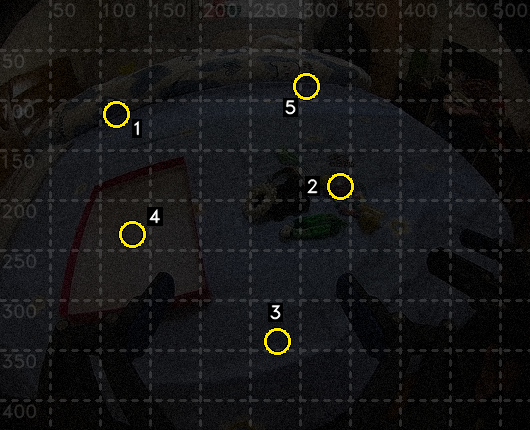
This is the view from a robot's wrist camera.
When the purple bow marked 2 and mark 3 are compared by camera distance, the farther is the purple bow marked 2.
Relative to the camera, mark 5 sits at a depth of thirty-two inches.
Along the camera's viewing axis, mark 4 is eleven inches out.
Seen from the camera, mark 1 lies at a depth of twenty-seven inches.
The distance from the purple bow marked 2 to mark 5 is thirty-one inches.
